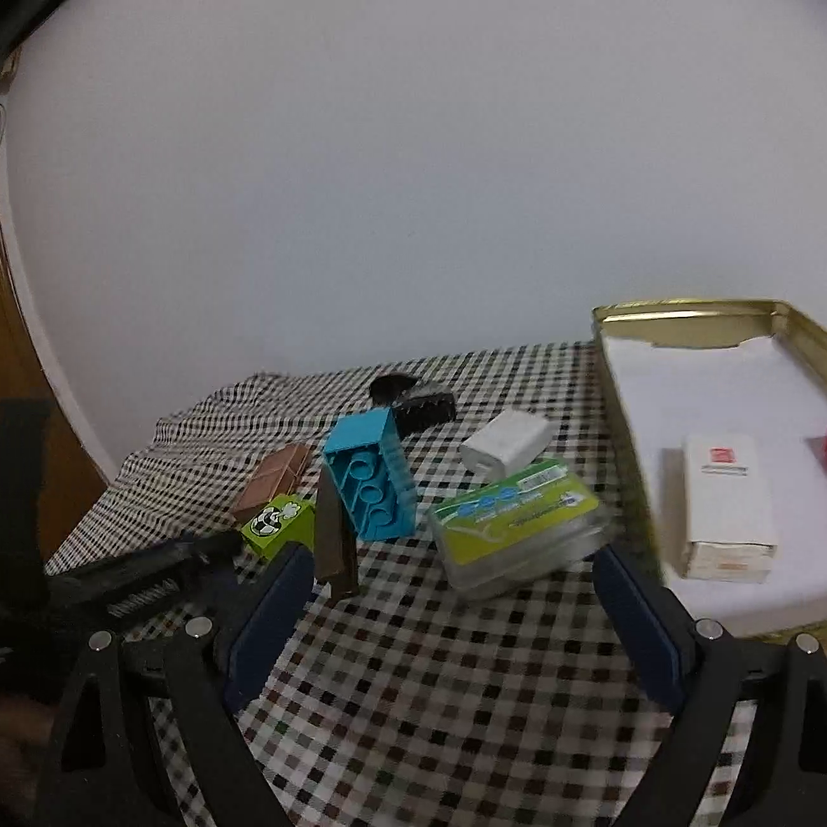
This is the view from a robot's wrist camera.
Query: What is the maximum extent of the green label at (517, 528)?
a: 0.153 meters
b: 0.075 meters
Result: b
Query: The green label at (517, 528) and the white adapter at (507, 442): which one is nearer to the camera?
a: the white adapter
b: the green label
Result: b
Query: Who's farther from the camera here, the gold tin at (689, 311) or the white box at (726, 502)?
a: the white box
b: the gold tin
Result: b
